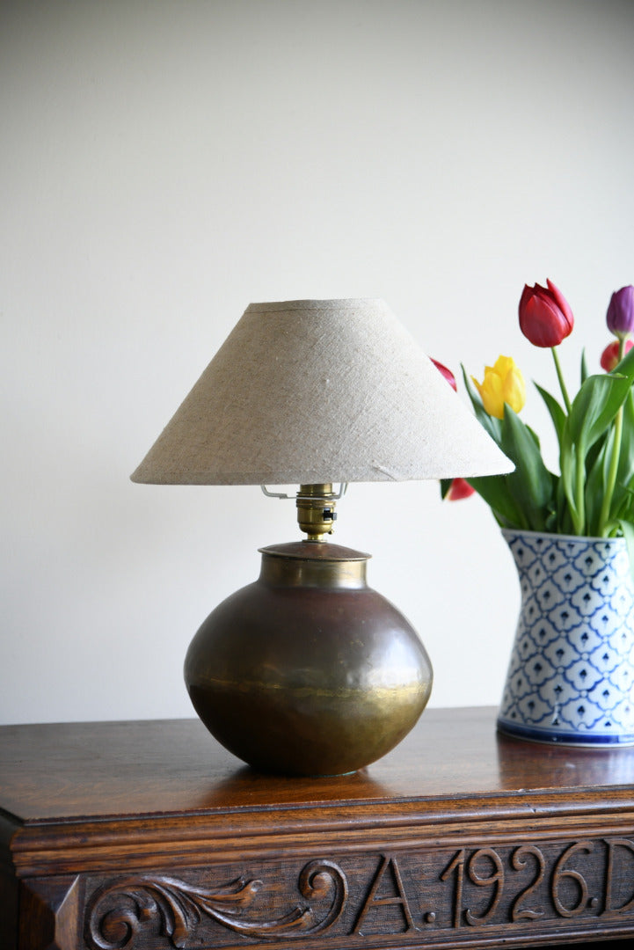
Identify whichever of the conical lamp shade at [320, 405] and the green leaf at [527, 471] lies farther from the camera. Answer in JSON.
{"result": "green leaf"}
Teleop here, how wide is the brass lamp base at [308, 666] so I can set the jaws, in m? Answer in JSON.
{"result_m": 0.216}
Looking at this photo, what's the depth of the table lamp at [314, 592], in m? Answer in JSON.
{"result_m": 1.450}
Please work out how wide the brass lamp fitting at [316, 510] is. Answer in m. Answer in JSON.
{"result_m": 0.034}
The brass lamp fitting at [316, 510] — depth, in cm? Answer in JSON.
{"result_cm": 148.4}
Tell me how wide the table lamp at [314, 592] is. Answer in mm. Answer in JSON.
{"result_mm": 328}
